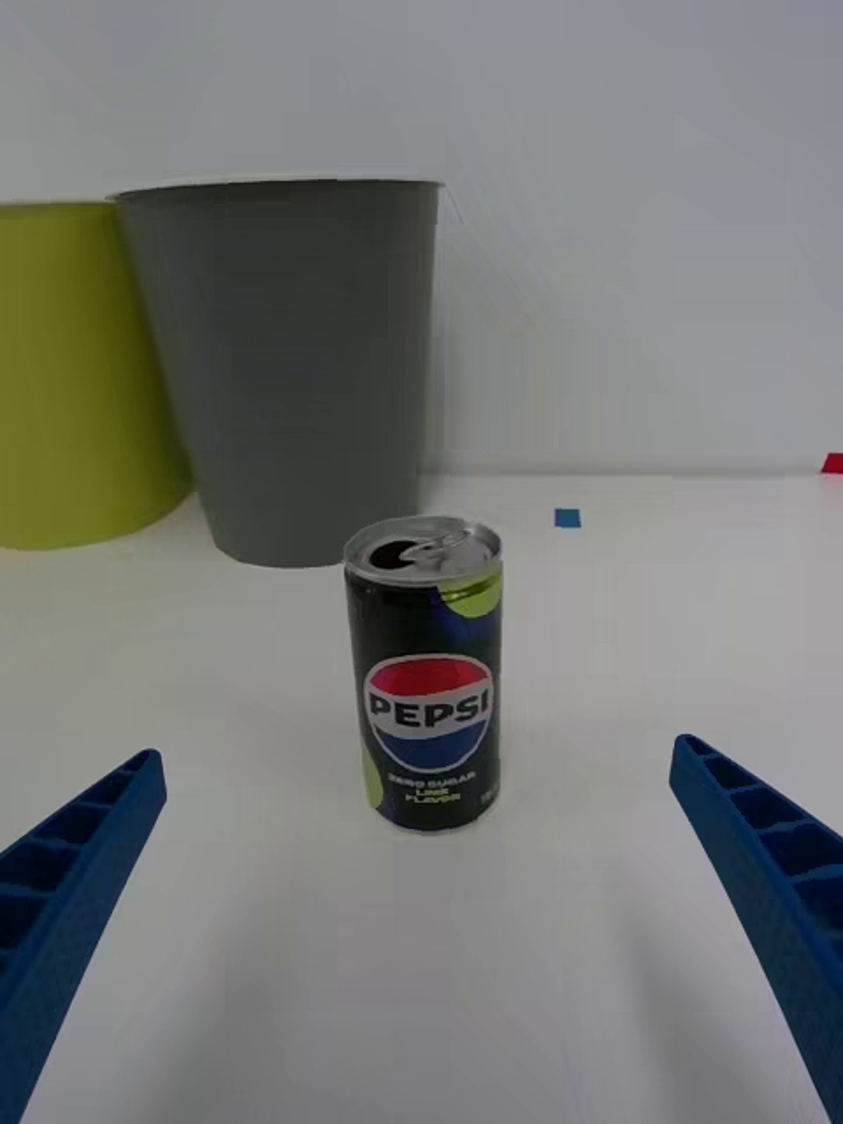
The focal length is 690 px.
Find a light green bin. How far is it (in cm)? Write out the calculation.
Location: (72, 371)
Endpoints: (95, 204), (95, 541)
Apparent size = 541 - 204 = 337 px
Physical size: about 22.6 cm
Distance from the camera = focal length * physical size / apparent size = 690 * 22.6 / 337 = 46.3 cm
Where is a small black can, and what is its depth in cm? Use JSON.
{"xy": [427, 698], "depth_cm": 22.0}
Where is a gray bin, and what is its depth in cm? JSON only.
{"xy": [290, 360], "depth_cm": 39.1}
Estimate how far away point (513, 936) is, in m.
0.208
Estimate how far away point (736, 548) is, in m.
0.454
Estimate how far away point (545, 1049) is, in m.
0.178
